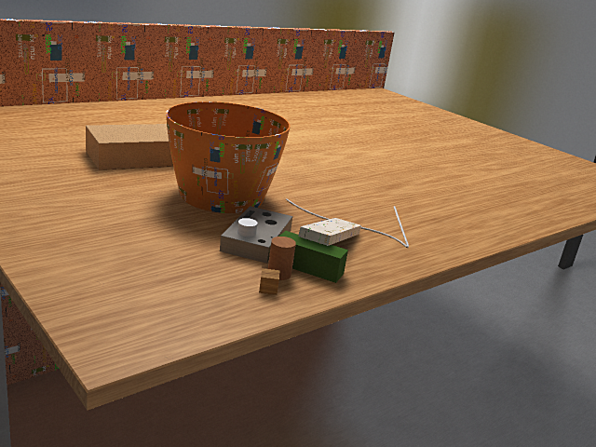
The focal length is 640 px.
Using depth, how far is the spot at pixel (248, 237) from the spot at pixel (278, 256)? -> Approx. 4 inches
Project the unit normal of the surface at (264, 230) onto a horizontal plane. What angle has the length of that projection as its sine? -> Approx. 0°
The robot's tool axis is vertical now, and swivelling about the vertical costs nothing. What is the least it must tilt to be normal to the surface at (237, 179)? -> Approx. 77°
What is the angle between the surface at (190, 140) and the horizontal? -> Approx. 83°
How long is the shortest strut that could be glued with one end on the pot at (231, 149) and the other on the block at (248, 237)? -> Approx. 1 inch
